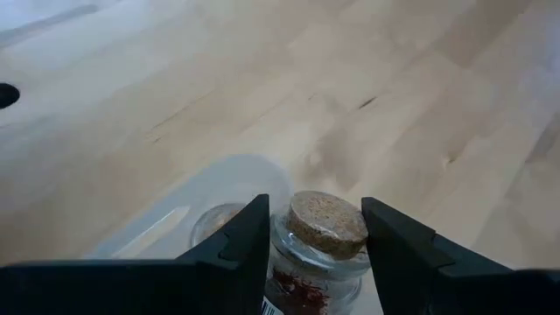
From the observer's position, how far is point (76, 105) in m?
0.223

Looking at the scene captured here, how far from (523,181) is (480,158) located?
0.041m

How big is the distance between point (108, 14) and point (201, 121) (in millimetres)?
147

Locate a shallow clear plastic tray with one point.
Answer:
(175, 214)

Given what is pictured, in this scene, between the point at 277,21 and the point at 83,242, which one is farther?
the point at 277,21

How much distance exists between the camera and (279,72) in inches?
10.32

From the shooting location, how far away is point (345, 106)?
10.06 inches

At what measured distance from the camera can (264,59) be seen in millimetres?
266

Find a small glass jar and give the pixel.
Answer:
(319,254)

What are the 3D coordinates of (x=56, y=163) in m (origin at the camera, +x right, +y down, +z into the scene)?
(-0.163, 0.002, 0.203)

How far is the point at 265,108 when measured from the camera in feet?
0.801

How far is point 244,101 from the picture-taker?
0.244m

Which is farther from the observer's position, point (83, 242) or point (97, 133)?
point (97, 133)

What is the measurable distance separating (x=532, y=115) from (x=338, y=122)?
0.677ft

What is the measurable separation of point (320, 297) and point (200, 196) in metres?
0.137

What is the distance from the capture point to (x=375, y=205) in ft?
0.314

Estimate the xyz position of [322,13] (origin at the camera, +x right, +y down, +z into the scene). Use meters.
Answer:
(0.043, -0.158, 0.302)

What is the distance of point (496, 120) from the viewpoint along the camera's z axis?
0.273m

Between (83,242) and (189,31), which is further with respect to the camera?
(189,31)
